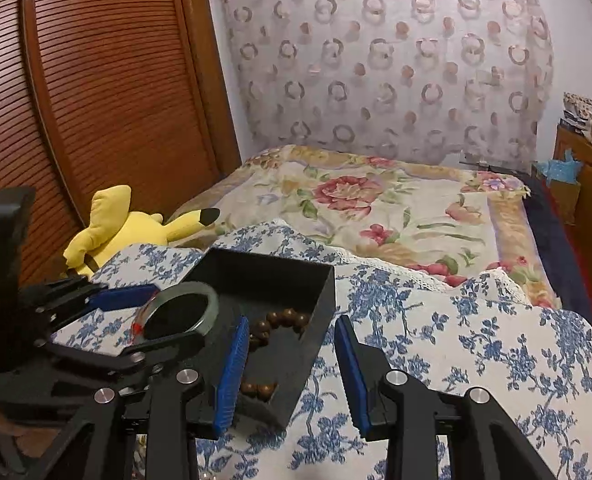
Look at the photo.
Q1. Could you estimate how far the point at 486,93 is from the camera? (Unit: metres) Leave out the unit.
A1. 1.33

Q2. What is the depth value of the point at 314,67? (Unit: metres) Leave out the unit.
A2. 1.72

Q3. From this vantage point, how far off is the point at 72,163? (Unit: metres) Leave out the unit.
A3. 0.65

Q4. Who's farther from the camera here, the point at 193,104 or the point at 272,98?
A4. point at 272,98

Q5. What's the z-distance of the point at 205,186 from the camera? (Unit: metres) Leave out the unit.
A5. 1.29

